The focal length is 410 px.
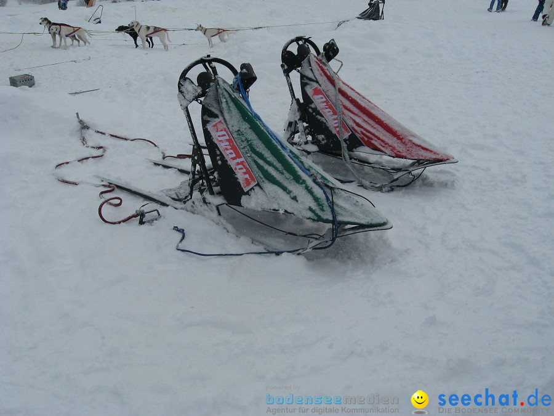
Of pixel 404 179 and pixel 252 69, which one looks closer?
pixel 252 69

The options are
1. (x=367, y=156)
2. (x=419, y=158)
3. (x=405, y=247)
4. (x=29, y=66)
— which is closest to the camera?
(x=405, y=247)

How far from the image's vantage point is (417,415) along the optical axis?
199cm

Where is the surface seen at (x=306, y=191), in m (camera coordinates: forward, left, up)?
(3.14, -0.22, 0.13)

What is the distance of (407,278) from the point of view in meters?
2.85

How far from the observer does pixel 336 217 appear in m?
3.04

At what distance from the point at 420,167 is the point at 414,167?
2.7 inches

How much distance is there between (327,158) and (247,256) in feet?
6.67

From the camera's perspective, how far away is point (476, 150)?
15.3ft

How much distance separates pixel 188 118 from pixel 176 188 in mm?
785

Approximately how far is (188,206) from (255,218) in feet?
2.08

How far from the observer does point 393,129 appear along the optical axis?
419 centimetres

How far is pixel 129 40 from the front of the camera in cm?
1385

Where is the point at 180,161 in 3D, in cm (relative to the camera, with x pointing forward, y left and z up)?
(501, 118, 56)

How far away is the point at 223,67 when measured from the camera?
325 inches

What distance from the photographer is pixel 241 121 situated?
3.35 metres

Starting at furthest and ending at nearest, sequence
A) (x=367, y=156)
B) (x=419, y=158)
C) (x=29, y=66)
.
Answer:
(x=29, y=66) → (x=367, y=156) → (x=419, y=158)

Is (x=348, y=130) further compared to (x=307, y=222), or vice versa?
(x=348, y=130)

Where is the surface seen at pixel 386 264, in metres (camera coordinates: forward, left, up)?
(3.01, -0.80, -0.41)

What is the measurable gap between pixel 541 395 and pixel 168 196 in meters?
3.23

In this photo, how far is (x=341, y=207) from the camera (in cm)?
309

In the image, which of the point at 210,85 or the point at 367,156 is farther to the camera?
the point at 367,156

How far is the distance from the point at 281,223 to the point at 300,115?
1592 mm
